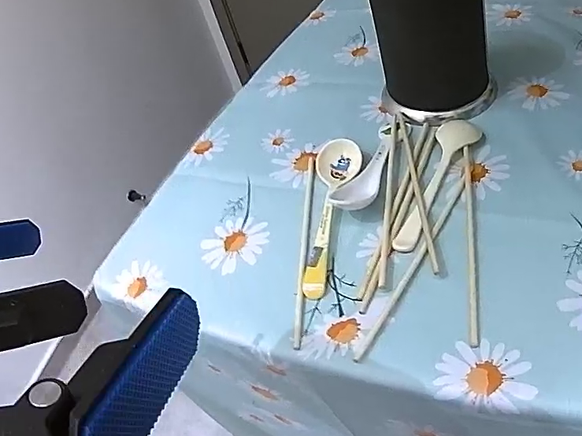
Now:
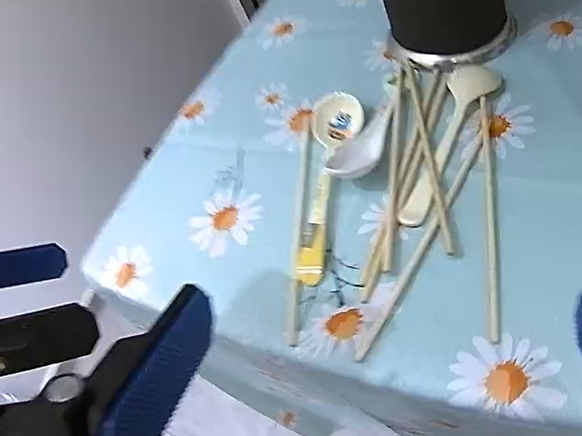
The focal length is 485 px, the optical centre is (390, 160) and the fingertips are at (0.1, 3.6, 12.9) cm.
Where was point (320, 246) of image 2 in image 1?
[322, 266]
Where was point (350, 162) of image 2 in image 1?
[351, 197]
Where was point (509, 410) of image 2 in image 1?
[487, 402]
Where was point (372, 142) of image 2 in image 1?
[370, 182]
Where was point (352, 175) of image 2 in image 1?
[352, 207]
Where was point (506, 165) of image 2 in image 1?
[484, 204]
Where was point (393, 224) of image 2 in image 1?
[387, 250]
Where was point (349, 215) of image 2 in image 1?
[348, 242]
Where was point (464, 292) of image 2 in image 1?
[448, 305]
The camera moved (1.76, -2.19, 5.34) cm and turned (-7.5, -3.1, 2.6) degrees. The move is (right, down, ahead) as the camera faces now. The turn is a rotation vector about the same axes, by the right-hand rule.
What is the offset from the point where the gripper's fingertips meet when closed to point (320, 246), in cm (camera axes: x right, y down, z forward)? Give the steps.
Same point in image 1: (322, 266)
Lens distortion: small
Corrected for the turn = (322, 266) rotated by (7.5, 3.1, -2.6) degrees = (353, 203)
Parallax in y = 203 - 246 = -43 px
Pixels from centre = 203 - 160 = 43 px
Depth = (focal length * move down - pixels from centre * move ahead) / parallax = (485 * (-2.19) - 43 * 5.34) / (-43) = (-1062.15 - 229.62) / (-43) = -1291.77 / (-43) = 30.0 cm
Right of the camera ~ -4.5 cm
Down from the camera ~ 5.4 cm
Offset = (right, down, depth) - fingertips = (-4.5, 5.4, 30.0) - (0.1, 3.6, 12.9) = (-4.6, 1.8, 17.1) cm
Between the fingers? no
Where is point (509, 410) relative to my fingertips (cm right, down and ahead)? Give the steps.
Same point in image 1: (487, 402)
Lens distortion: noticeable, but triangulation still works here
Corrected for the turn = (487, 402) rotated by (7.5, 3.1, -2.6) degrees = (518, 325)
Parallax in y = 325 - 410 = -85 px
Pixels from centre = 325 - 160 = 165 px
Depth = (focal length * move down - pixels from centre * move ahead) / parallax = (485 * (-2.19) - 165 * 5.34) / (-85) = (-1062.15 - 881.1) / (-85) = -1943.25 / (-85) = 22.9 cm
Right of the camera ~ 6.3 cm
Down from the camera ~ 13.4 cm
Offset = (right, down, depth) - fingertips = (6.3, 13.4, 22.9) - (0.1, 3.6, 12.9) = (6.2, 9.8, 10.0) cm
Between the fingers? no
